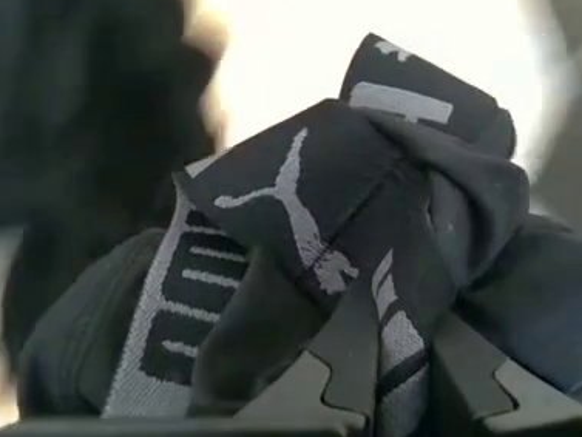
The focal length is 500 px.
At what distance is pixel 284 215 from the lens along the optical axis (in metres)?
0.118

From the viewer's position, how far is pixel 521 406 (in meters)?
0.056

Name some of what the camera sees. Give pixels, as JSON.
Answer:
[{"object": "grey lettered band", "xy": [315, 224]}]

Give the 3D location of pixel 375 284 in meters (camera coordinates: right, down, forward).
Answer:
(0.018, 0.014, 0.101)

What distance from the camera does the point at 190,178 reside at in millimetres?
129

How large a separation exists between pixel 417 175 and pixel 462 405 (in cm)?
6.4

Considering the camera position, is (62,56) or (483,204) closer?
(483,204)

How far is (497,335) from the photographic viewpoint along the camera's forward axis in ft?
0.356

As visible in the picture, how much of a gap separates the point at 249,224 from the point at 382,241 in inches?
1.24

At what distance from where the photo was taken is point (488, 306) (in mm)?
111

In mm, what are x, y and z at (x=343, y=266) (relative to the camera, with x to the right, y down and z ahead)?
(12, 11, 109)

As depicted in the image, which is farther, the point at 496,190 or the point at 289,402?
the point at 496,190

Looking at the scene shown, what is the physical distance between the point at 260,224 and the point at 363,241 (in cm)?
2.5

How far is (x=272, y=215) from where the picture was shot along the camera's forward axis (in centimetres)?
11.9

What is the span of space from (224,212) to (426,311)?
0.183 feet

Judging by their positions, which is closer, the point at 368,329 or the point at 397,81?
the point at 368,329

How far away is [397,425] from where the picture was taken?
7.9 centimetres

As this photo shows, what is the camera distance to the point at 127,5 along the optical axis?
0.977ft
